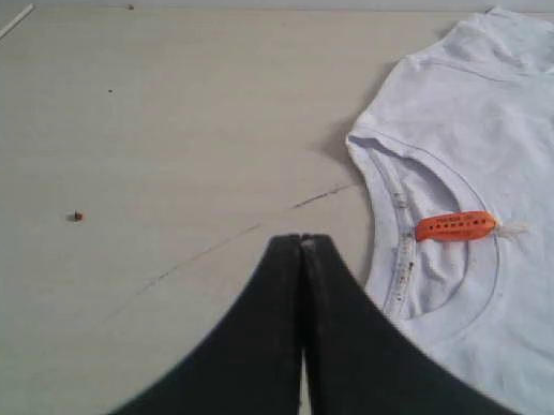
<question>Is the small brown crumb at column 77, row 216 to your left, gripper-wise? (yes/no)</question>
<answer>Yes</answer>
<question>Along the approach direction, how far must the gripper still advance to reach the small brown crumb at column 77, row 216?</question>
<answer>22.6 centimeters</answer>
<question>Operator question: how far should I jog the arm left/right and up/down to center on the collar at column 449, row 325?</question>
<answer>8.5 centimeters to the right / 13.4 centimeters down</answer>
<question>How far away along the pointing direction is the collar at column 449, row 325 from the gripper fingertips?</question>
<answer>14.1 centimeters</answer>
